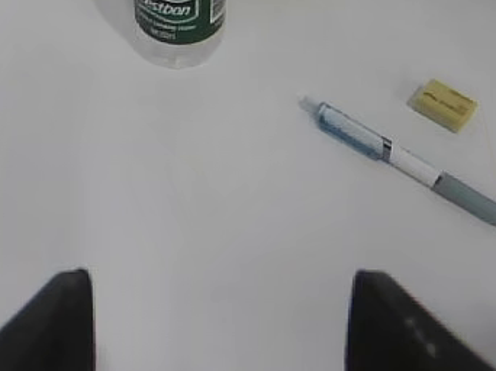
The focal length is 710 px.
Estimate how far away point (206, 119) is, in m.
0.45
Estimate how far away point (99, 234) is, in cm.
39.5
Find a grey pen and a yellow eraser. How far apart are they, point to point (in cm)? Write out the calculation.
Grey pen: at (329, 121), depth ≈ 44.1 cm
Yellow eraser: at (437, 100), depth ≈ 44.7 cm
Gap across the image ≈ 6.9 cm
Depth gap = 44.7 - 44.1 = 0.6 cm
Distance = sqrt(gap across the image^2 + depth gap^2) = sqrt(6.9^2 + 0.6^2) = 6.9 cm
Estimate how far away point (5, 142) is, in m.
0.43
